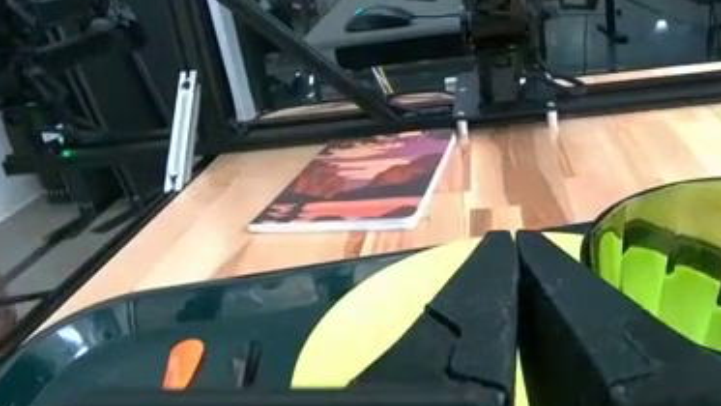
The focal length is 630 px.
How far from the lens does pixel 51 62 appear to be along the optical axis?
83.5 centimetres

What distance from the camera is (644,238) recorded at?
172mm

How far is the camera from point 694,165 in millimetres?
551

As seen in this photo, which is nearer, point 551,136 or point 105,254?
point 105,254

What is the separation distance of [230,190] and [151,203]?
8.4 centimetres

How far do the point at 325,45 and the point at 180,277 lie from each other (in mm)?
685

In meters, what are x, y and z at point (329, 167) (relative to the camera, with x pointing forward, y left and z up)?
(0.697, 0.031, 0.040)

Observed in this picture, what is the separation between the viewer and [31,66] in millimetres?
811

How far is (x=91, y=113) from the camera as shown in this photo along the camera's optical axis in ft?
9.279

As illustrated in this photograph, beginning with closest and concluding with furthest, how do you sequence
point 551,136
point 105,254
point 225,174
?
point 105,254
point 551,136
point 225,174

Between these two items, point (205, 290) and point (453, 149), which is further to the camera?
point (453, 149)

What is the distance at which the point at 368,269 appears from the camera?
1.511ft

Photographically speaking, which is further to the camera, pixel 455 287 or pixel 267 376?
pixel 267 376

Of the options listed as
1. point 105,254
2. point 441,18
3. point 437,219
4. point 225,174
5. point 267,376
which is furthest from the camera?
point 441,18

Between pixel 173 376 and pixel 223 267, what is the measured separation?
0.438ft

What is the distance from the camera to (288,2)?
3707 millimetres

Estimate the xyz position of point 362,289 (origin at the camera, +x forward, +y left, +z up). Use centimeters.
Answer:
(41.9, -0.3, -5.5)

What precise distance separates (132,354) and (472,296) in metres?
0.412

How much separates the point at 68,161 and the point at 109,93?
2.157 m

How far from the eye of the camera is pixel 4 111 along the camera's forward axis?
0.846 m

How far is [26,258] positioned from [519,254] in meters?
2.746

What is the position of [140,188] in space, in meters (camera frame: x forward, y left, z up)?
(0.824, 0.266, 0.020)

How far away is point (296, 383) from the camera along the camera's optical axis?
34.7 centimetres
